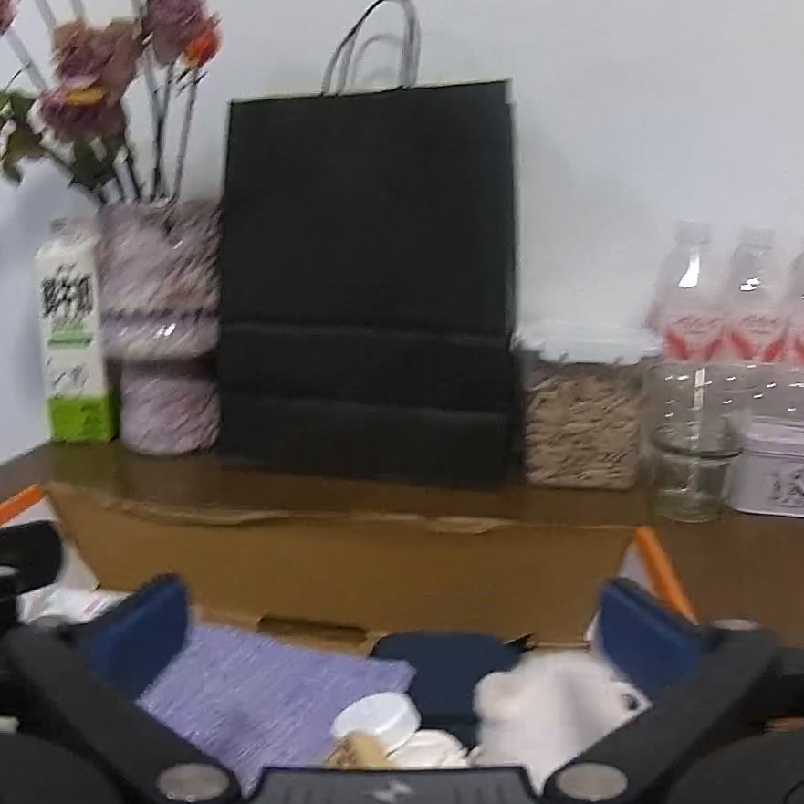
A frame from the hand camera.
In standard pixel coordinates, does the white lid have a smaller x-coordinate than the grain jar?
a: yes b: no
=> a: yes
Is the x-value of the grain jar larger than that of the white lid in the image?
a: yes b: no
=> a: yes
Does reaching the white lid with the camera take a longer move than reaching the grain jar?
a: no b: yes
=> a: no
